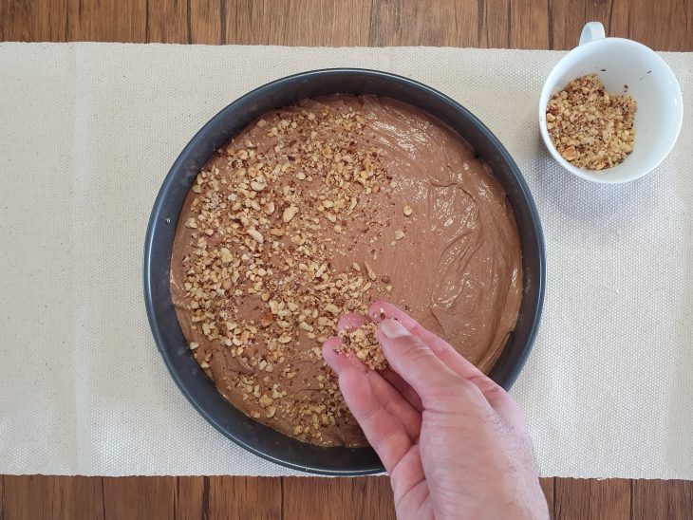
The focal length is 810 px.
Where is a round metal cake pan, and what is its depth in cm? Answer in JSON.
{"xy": [200, 157], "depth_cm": 49.7}
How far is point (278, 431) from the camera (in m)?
0.507
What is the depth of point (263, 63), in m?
0.533
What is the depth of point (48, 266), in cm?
53.1
